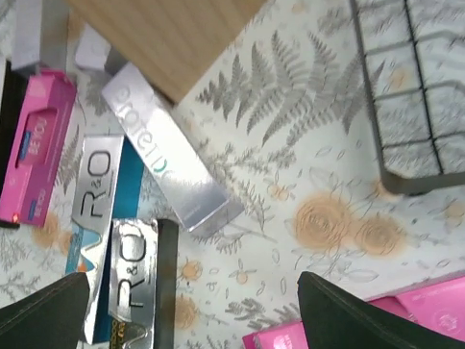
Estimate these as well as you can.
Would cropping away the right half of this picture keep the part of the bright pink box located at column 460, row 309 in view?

No.

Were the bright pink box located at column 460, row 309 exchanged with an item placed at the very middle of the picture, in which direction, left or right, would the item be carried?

Right.

